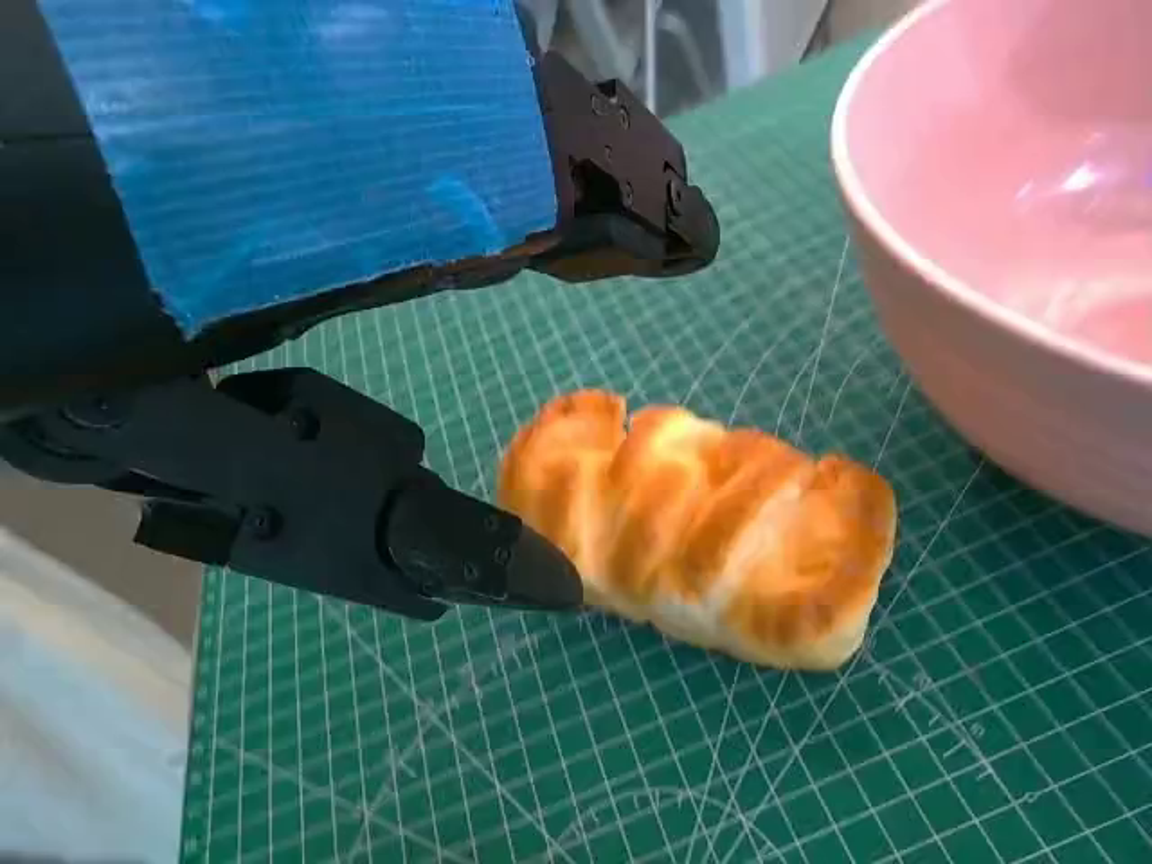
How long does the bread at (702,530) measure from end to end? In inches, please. 4.2 in
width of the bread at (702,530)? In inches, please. 2.3 in
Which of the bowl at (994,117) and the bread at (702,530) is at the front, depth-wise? the bread
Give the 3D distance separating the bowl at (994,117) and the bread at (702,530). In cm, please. 16.9 cm
